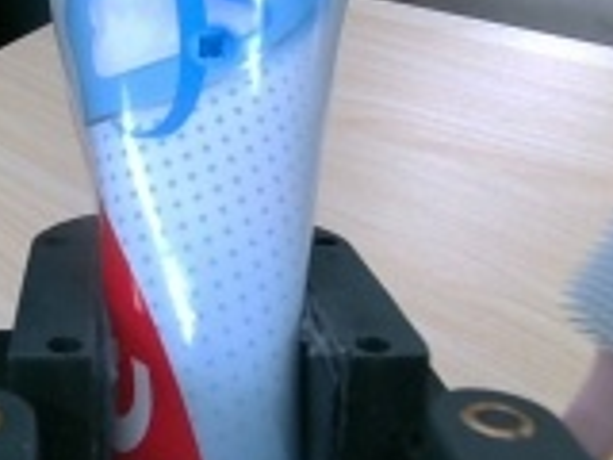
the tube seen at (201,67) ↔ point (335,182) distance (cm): 27.5
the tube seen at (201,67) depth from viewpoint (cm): 7.5
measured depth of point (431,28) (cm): 44.9
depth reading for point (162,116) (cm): 7.5
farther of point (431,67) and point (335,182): point (431,67)
